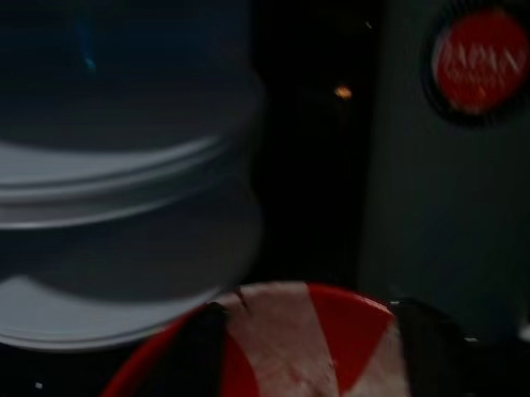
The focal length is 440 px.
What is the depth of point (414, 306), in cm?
10.4
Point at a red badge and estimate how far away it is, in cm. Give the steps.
Position in the image: (482, 58)
Edge pixels: (456, 21), (508, 99)
Span in the image = √((508 - 456)² + (99 - 21)²) = 94 px
Real span ≈ 3.5 cm
Distance from the camera = focal length · real span / span in the image = 440 · 3.5 / 94 = 16.4 cm
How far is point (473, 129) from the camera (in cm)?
17.6
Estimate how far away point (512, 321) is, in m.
0.249
